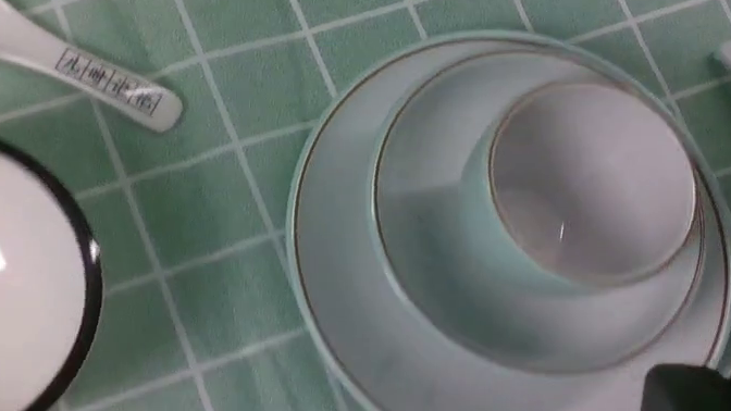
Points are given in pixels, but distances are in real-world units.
How much distance lies between pixel <590, 322> and pixel <571, 119>, point to point? Reply in plain English.
Measured point to point, pixel <590, 322> and pixel <571, 119> are 8.2 cm apart.
What depth does the camera see pixel <391, 71> at? Reply in plain English.
The depth of pixel <391, 71> is 39.2 cm.
Can you tell how far pixel <188, 4> is from the camera? Reply in plain English.
From the lens, pixel <188, 4> is about 39.5 cm away.
distance pixel <391, 71> and pixel <39, 126>
Reply in plain English.
From pixel <391, 71> to pixel <39, 126> it is 13.8 cm.
i need the depth for pixel <571, 119>
Reply in plain English.
From the viewpoint of this photo, pixel <571, 119> is 33.6 cm away.
Camera distance of pixel <39, 126>? Reply in plain English.
The range from the camera to pixel <39, 126> is 37.2 cm.
Camera-to-pixel <310, 148> range? Reply in plain English.
The depth at pixel <310, 148> is 37.7 cm.
